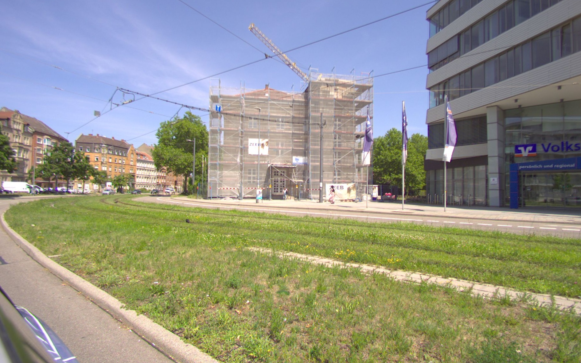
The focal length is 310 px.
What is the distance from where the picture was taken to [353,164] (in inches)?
1508

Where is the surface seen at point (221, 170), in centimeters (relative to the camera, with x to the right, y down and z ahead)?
(-838, -129, 3685)

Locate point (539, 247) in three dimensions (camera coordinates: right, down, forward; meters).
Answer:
(5.63, 1.44, 7.01)

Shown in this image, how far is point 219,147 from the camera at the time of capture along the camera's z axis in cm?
3702

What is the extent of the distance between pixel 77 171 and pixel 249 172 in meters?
51.4

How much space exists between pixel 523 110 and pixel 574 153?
5.96 metres

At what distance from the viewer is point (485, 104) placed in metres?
25.3

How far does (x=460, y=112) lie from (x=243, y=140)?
2412 centimetres

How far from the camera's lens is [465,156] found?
2956 centimetres

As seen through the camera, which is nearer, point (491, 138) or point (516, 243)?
point (516, 243)

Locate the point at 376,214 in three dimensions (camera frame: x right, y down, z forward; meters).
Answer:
(5.01, 1.91, 17.97)

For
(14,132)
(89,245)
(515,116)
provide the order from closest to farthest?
(89,245), (515,116), (14,132)

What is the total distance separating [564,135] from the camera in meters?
24.0

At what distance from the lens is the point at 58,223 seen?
12.2m

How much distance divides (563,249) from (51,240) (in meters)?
12.4

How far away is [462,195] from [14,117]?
319ft

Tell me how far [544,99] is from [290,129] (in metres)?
25.5

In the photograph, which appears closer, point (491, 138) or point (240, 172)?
point (491, 138)

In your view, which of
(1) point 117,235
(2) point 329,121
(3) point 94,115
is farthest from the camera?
(2) point 329,121

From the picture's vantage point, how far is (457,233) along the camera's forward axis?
33.1ft

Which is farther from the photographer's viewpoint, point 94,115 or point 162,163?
point 162,163

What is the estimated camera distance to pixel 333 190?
27652 mm

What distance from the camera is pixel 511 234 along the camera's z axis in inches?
378
